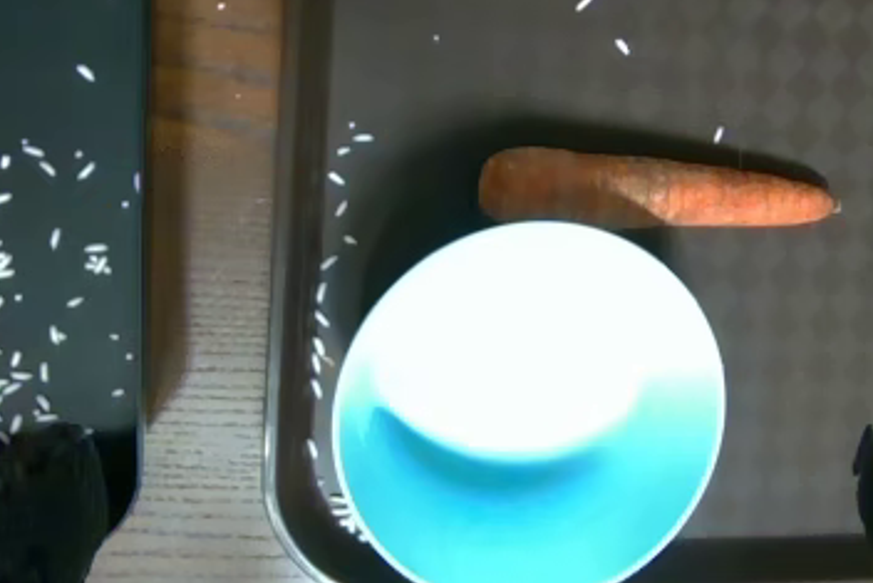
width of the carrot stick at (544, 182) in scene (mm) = 23
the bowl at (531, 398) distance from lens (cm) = 28.3
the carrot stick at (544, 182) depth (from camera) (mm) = 275
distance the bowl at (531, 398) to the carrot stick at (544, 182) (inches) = 3.0
